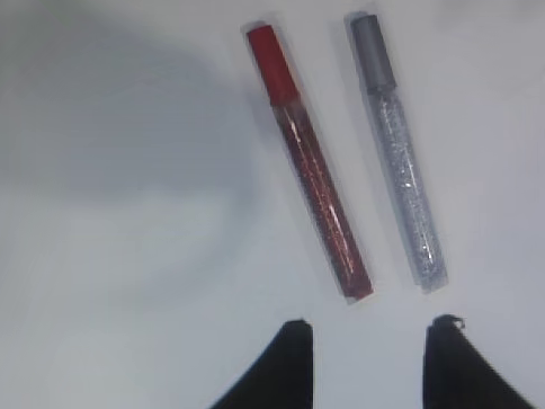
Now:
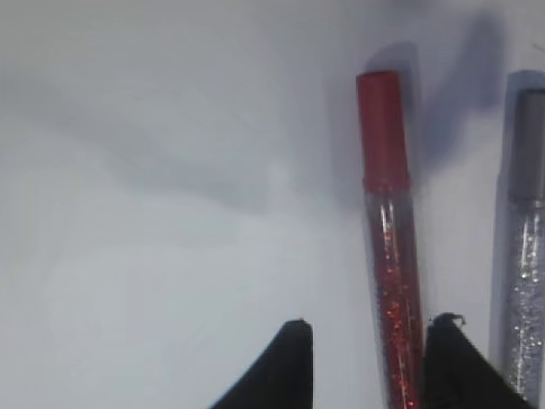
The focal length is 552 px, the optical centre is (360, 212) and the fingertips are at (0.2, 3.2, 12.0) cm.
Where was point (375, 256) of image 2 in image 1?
[292, 152]
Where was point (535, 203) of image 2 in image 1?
[381, 88]
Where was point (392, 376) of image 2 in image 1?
[328, 239]
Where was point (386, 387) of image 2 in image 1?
[327, 249]
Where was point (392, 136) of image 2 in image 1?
[278, 64]
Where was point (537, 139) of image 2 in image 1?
[369, 46]
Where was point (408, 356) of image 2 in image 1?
[333, 215]
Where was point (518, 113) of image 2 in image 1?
[355, 36]
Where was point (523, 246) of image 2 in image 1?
[385, 119]
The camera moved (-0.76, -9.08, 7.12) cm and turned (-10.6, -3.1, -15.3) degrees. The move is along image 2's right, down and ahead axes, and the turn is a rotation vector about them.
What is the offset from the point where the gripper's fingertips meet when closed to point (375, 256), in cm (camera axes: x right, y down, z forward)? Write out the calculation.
In image 1: (292, 152)
Lens distortion: small
Corrected for the turn = (292, 152) rotated by (10.6, 3.1, 15.3) degrees = (353, 34)
Shift in y = 34 - 256 = -222 px
Pixels from centre = 34 - 212 = -178 px
Depth = (focal length · move down - pixels from centre · move ahead) / shift = (552 · (-9.08) - (-178) · 7.12) / (-222) = (-5012.16 - (-1267.36)) / (-222) = -3744.8 / (-222) = 16.9 cm
Right of the camera = (x - centre x) · depth / focal length = (375 - 360) · 16.9 / 552 = 0.5 cm
Down from the camera = (y - centre y) · depth / focal length = (256 - 212) · 16.9 / 552 = 1.3 cm
Offset = (right, down, depth) - fingertips = (0.5, 1.3, 16.9) - (0.2, 3.2, 12.0) = (0.3, -1.9, 4.9) cm
Between the fingers? no
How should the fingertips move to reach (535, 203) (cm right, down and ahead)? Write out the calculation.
In image 1: (381, 88)
Lens distortion: small
Corrected for the turn = (381, 88) rotated by (10.6, 3.1, 15.3) degrees = (461, -10)
Shift in y = -10 - 203 = -213 px
Pixels from centre = -10 - 212 = -222 px
Depth = (focal length · move down - pixels from centre · move ahead) / shift = (552 · (-9.08) - (-222) · 7.12) / (-213) = (-5012.16 - (-1580.64)) / (-213) = -3431.52 / (-213) = 16.1 cm
Right of the camera = (x - centre x) · depth / focal length = (535 - 360) · 16.1 / 552 = 5.1 cm
Down from the camera = (y - centre y) · depth / focal length = (203 - 212) · 16.1 / 552 = -0.3 cm
Offset = (right, down, depth) - fingertips = (5.1, -0.3, 16.1) - (0.2, 3.2, 12.0) = (4.9, -3.5, 4.1) cm
Between the fingers? no
